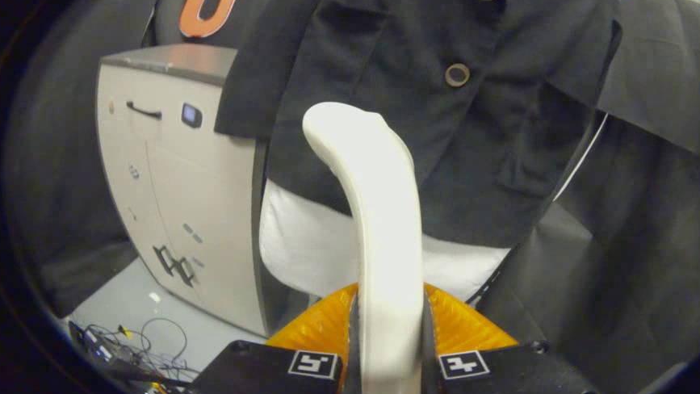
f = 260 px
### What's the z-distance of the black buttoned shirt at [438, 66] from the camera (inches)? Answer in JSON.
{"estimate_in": 8.5}

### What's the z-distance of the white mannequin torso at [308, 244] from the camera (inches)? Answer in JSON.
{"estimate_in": 12.8}

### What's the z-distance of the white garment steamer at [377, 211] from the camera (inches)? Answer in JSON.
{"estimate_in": 4.6}

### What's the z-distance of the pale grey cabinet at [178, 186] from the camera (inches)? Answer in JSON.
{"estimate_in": 15.4}

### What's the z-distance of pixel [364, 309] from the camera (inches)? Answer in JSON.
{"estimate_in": 4.1}

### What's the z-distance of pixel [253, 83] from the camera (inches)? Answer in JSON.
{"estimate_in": 9.5}

